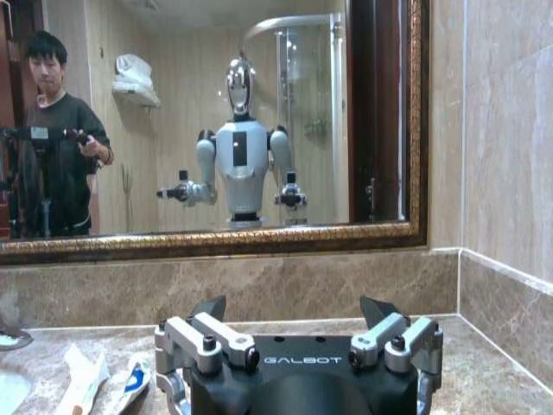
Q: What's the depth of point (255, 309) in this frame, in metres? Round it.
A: 0.61 m
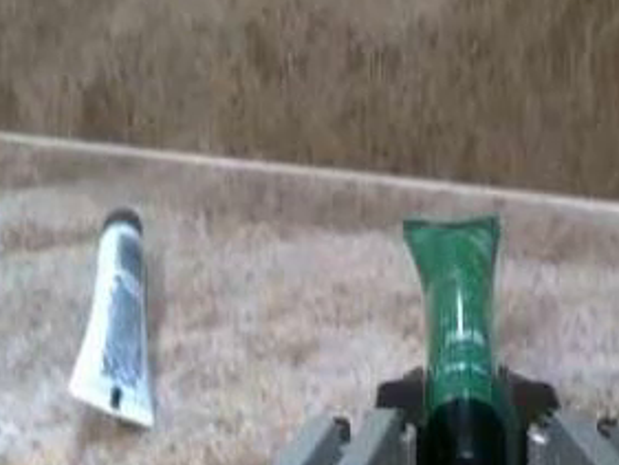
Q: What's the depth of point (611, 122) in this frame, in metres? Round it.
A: 0.35 m
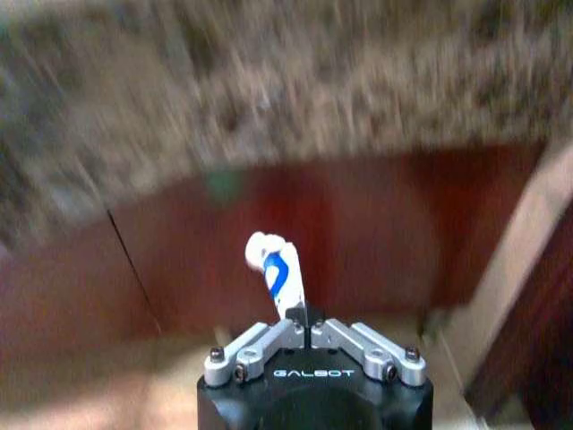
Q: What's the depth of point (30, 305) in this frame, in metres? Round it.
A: 0.57 m
